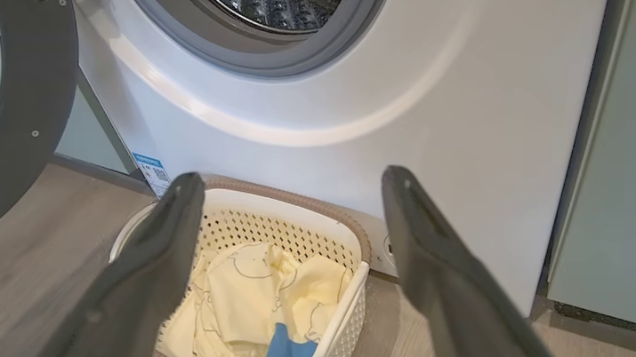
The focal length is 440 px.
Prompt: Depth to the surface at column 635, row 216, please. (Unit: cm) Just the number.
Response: 35.2

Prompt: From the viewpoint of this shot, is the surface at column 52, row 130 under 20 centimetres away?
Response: no

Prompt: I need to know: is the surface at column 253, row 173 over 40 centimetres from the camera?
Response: yes

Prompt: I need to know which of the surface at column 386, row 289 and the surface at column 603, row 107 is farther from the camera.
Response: surface at column 386, row 289

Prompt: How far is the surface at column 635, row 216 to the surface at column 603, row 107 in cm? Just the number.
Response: 10.9

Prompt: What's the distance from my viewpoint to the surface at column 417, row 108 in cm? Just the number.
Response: 36.6

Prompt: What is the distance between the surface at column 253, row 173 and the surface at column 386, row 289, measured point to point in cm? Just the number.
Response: 23.1

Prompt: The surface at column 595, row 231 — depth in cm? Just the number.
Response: 38.1

